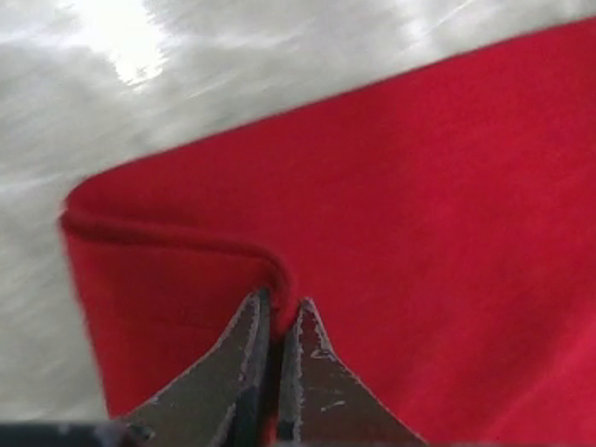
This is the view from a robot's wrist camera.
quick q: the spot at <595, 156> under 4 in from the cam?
No
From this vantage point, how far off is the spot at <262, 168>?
7.8 in
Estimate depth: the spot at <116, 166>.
7.3 in
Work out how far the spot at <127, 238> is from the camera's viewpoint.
7.3 in
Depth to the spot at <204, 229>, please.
7.6 in
